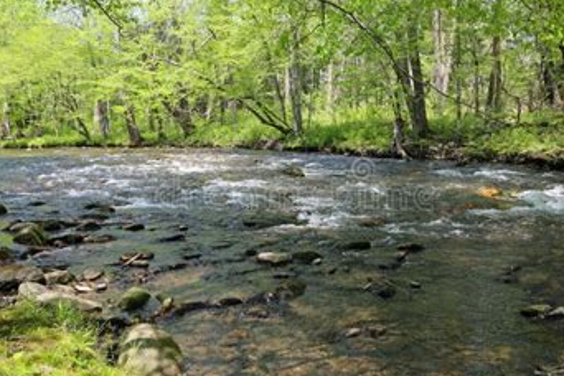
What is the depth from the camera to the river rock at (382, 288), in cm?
612.5
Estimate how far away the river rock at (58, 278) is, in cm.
610.4
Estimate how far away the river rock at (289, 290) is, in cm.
607.8
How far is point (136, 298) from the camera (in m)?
5.512
